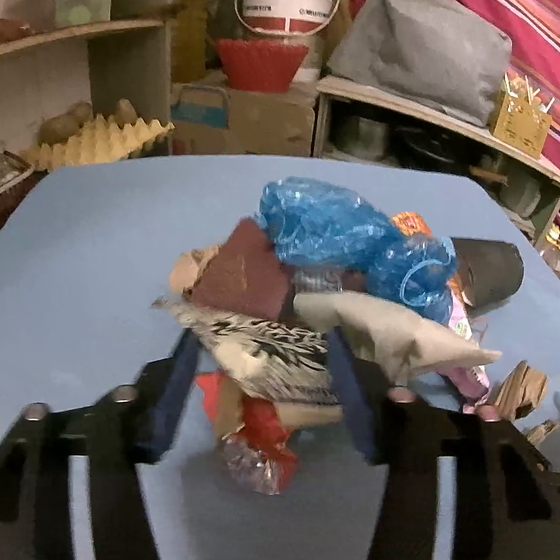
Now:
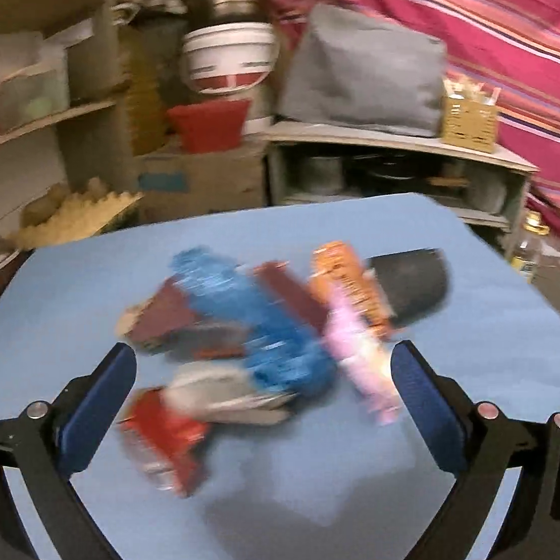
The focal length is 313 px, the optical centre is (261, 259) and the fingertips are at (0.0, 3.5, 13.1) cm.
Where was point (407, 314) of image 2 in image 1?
[483, 303]
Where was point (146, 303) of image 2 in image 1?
[213, 251]
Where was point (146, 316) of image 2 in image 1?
[211, 268]
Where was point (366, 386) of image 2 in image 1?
[469, 381]
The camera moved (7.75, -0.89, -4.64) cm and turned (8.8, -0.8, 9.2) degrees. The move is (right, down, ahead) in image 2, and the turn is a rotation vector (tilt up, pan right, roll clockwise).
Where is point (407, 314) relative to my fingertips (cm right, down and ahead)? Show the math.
Match in image 1: (483, 303)
Lens distortion: too large to triangulate
Depth by eye ~ 26.8 cm
Right of the camera ~ 13.7 cm
Down from the camera ~ 5.2 cm
Offset = (right, down, depth) - fingertips = (13.7, 5.2, 26.8) - (0.0, 3.5, 13.1) = (13.7, 1.7, 13.7) cm
Is that point where the fingertips would close? no
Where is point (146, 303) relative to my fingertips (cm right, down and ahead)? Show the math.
Match in image 1: (213, 251)
Lens distortion: too large to triangulate
Depth by eye ~ 26.7 cm
Right of the camera ~ -10.4 cm
Down from the camera ~ 4.0 cm
Offset = (right, down, depth) - fingertips = (-10.4, 4.0, 26.7) - (0.0, 3.5, 13.1) = (-10.4, 0.5, 13.6) cm
Is that point where the fingertips would close? no
